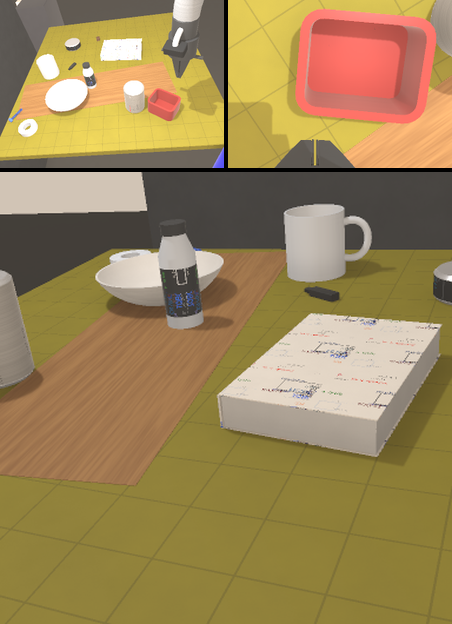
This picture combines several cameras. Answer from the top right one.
Q1. Depth-wise, which is further back, the point at (301, 58) or the bin @ (364, 66)?
A1. The bin @ (364, 66).

Q2. Which is nearest the camera out of the point at (409, 66) and the point at (295, 159)?
A2. The point at (295, 159).

Q3. From the camera, how far is the point at (329, 5)? Use cm. Roughly is fine.
A3. 29 cm.

Q4. Estimate how far from the lens the point at (361, 109) is. Use cm. Roughly is fine.
A4. 26 cm.

Q5. If you stretched a string from the point at (301, 58) straight to the bin @ (364, 66), how long would it be? Use cm. Roughly is fine.
A5. 8 cm.

Q6. distance from the point at (361, 109) to the point at (329, 5)? Use cm. Roughly is fine.
A6. 10 cm.

